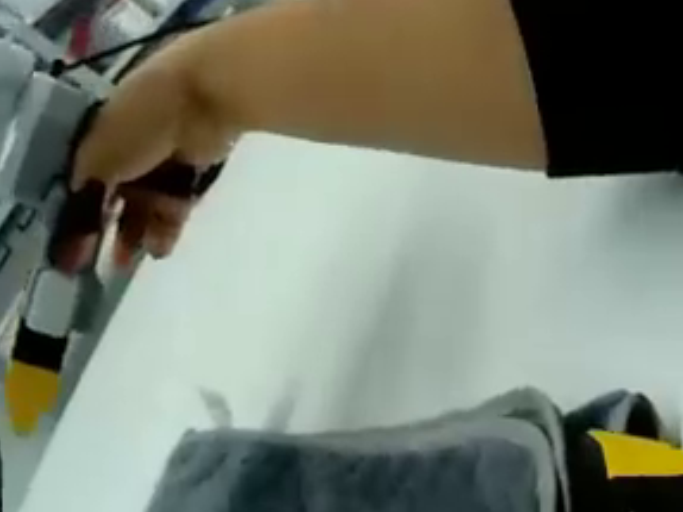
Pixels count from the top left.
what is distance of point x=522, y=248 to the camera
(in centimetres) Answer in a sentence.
From the lens, point x=522, y=248 is about 27.6 centimetres away.
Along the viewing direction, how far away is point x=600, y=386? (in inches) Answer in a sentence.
From the lens, point x=600, y=386 is about 7.6 inches away.
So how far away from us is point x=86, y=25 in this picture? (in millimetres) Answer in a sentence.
The camera is separated from point x=86, y=25 by 2862 millimetres.
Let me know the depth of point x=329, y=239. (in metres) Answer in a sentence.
Along the camera's viewing axis, point x=329, y=239 is 0.464 metres out.
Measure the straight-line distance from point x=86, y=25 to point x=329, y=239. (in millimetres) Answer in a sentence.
A string stretched from point x=86, y=25 to point x=329, y=239 would measure 3321 millimetres.
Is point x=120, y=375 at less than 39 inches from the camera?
yes
